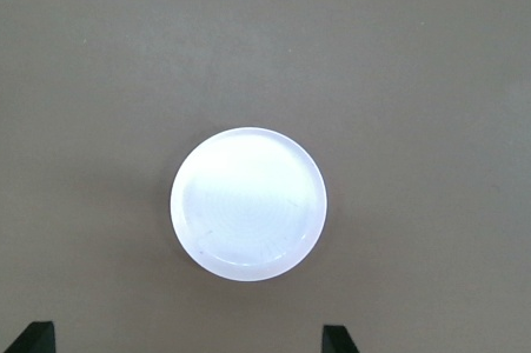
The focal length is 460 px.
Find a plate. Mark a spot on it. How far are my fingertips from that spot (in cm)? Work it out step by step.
Where the fingertips would meet: at (193, 335), depth ≈ 16.4 cm
Plate: at (247, 194), depth ≈ 54.5 cm
Ahead = object depth - fingertip depth = 54.5 - 16.4 = 38.1 cm
Right of the fingertips ≈ 4.0 cm
Down from the fingertips ≈ -3.0 cm
Total distance = √(ahead² + right² + down²) = √(38.1² + 4.0² + (-3.0)²) = 38.4 cm
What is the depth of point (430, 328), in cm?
57.6
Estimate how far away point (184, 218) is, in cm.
54.2
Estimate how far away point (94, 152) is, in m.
0.545
